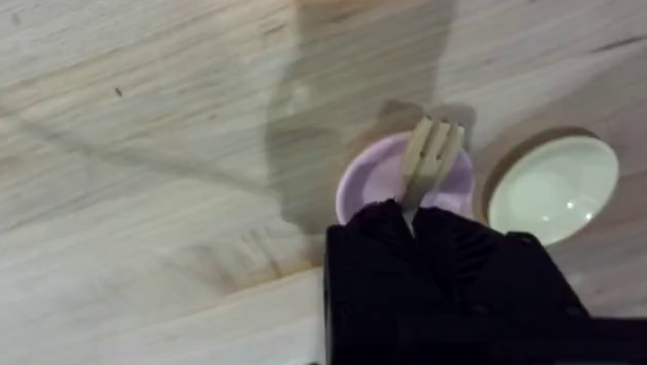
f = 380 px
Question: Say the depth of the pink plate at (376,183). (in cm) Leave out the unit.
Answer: 20.9

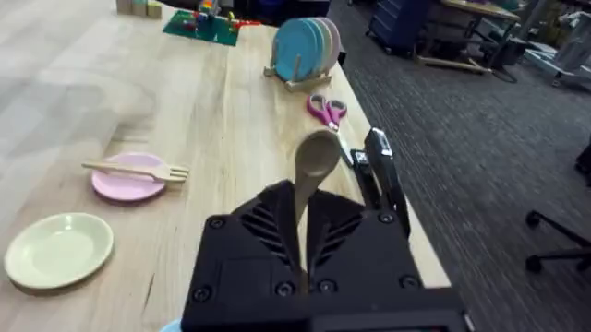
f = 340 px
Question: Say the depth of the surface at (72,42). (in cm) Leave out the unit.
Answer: 61.1

